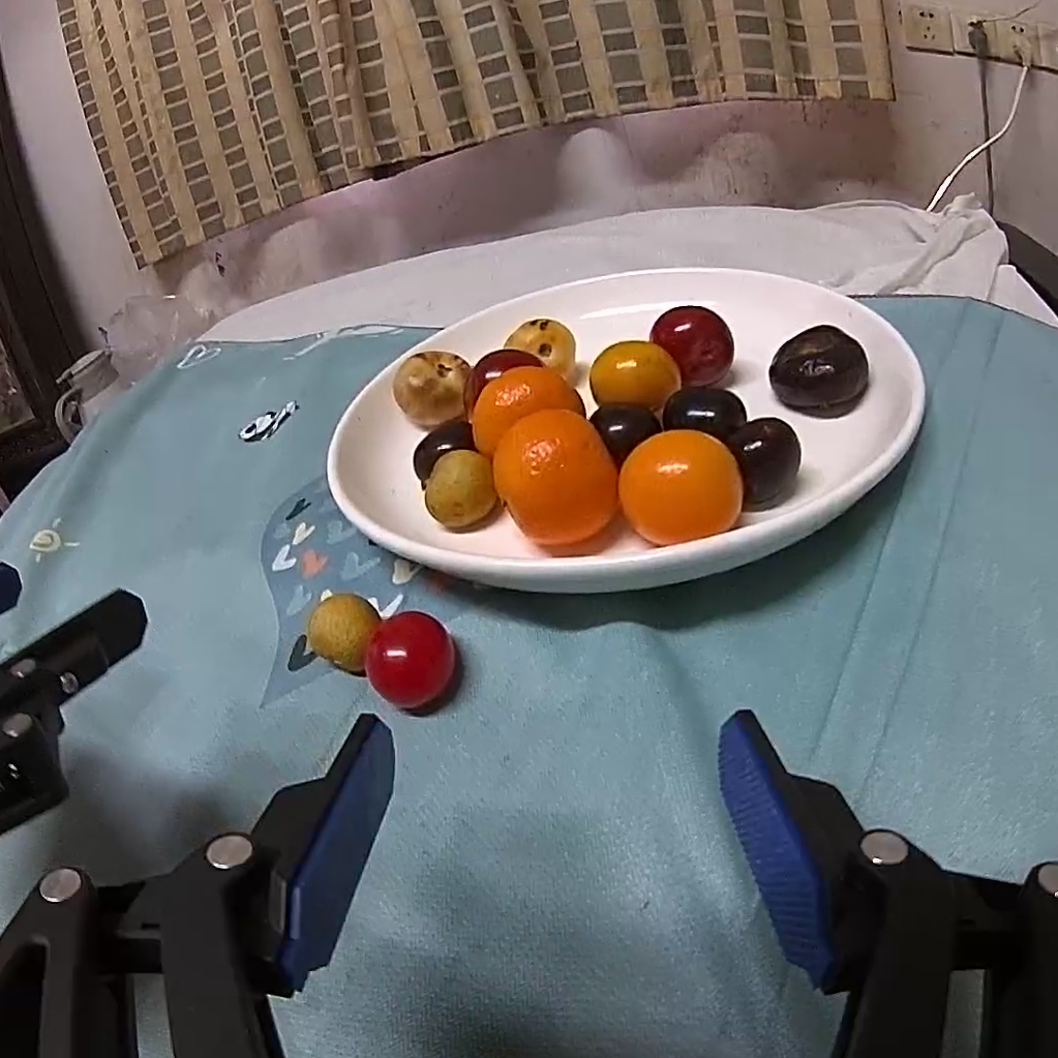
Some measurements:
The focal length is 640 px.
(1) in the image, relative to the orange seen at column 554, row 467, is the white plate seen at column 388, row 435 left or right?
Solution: Left.
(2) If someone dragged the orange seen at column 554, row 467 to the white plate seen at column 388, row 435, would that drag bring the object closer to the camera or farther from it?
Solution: Farther.
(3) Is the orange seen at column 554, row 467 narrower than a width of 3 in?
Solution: Yes.
